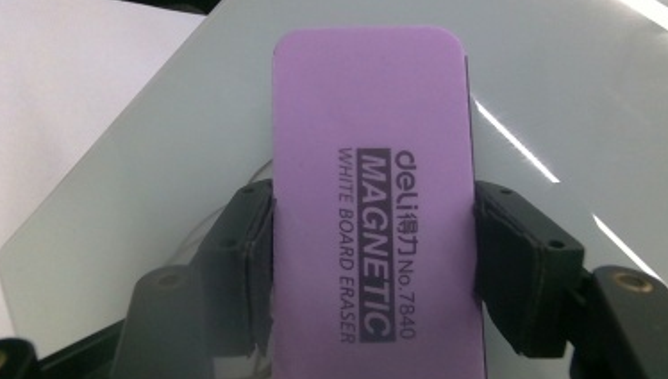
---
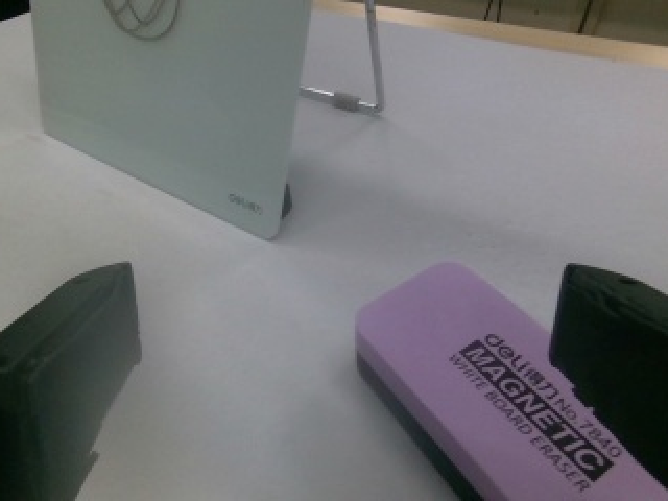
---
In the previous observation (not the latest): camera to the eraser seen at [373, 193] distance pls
81 mm

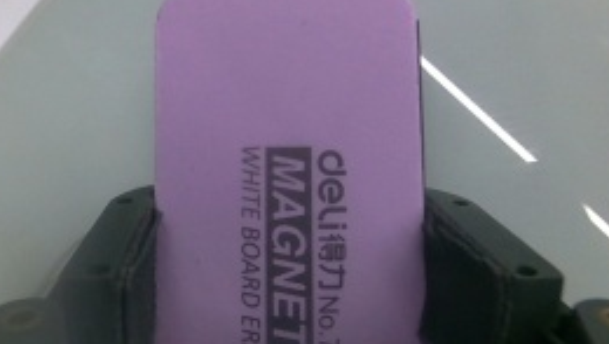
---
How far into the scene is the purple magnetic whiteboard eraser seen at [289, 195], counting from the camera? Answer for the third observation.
81 mm

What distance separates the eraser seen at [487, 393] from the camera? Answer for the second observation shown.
137 mm

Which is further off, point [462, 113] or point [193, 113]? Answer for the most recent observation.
Point [462, 113]

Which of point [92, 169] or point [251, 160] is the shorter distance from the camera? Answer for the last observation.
Point [251, 160]

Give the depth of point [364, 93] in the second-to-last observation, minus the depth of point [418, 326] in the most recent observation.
249 mm

